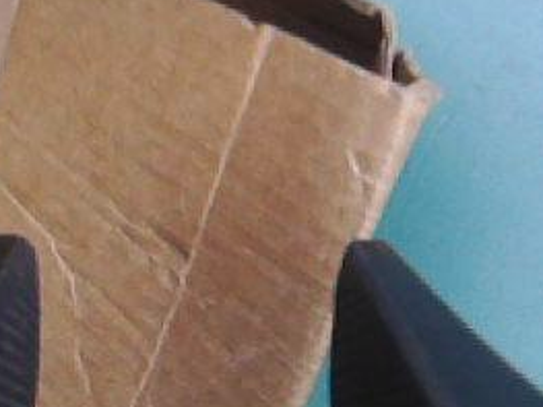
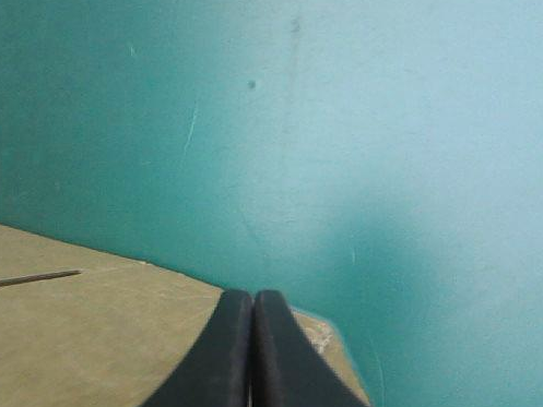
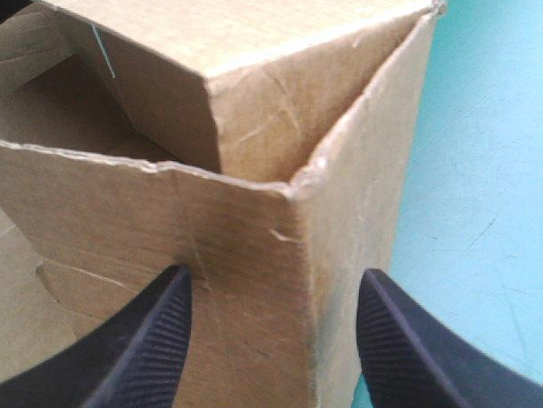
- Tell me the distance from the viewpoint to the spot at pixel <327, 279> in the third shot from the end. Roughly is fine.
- 17 cm.
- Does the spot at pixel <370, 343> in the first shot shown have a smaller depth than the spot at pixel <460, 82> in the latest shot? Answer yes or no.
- Yes.
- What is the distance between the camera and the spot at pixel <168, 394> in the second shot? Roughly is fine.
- 8 cm.
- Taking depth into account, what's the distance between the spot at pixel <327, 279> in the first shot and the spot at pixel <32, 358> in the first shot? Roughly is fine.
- 7 cm.
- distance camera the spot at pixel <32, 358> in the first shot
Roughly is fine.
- 12 cm.
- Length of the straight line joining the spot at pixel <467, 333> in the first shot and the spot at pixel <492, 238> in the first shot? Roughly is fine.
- 18 cm.
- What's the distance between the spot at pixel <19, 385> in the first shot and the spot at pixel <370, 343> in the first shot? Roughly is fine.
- 4 cm.
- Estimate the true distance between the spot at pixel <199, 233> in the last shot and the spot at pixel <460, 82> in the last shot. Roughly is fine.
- 32 cm.
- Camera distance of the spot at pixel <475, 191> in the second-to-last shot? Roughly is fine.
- 27 cm.
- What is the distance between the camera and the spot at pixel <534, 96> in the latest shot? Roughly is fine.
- 33 cm.
